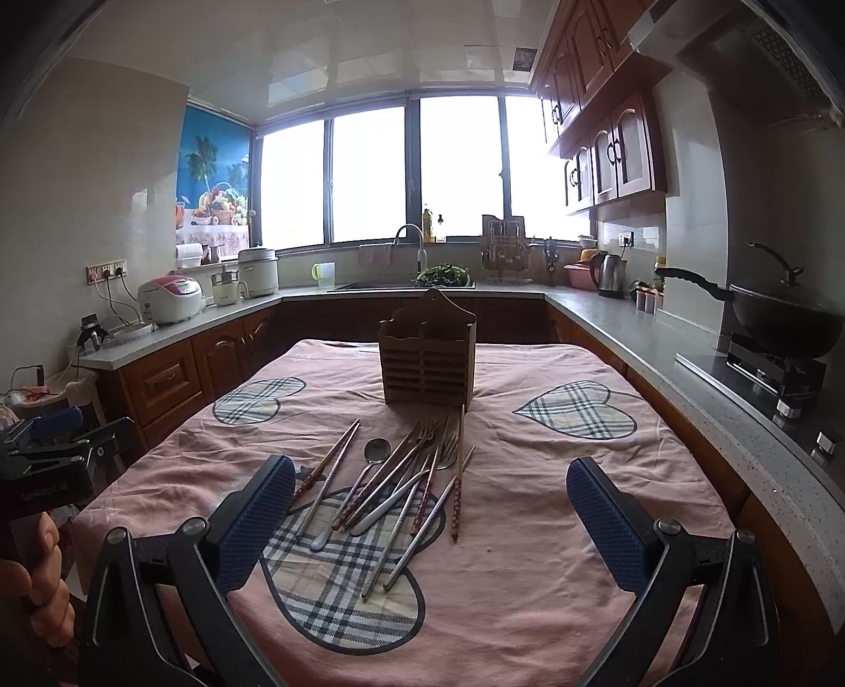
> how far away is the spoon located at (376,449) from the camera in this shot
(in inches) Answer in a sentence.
The camera is separated from the spoon located at (376,449) by 15.6 inches.
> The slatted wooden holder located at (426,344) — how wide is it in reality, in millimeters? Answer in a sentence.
Measured across, the slatted wooden holder located at (426,344) comes to 151 millimeters.
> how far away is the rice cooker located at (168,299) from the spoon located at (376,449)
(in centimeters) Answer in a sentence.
A string stretched from the spoon located at (376,449) to the rice cooker located at (168,299) would measure 129.8 centimeters.
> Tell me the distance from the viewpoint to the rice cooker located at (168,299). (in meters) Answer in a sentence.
The rice cooker located at (168,299) appears at a camera distance of 1.048 meters.
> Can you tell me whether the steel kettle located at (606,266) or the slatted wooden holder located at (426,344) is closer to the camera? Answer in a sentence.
Between the steel kettle located at (606,266) and the slatted wooden holder located at (426,344), the one closer to the camera is the slatted wooden holder.
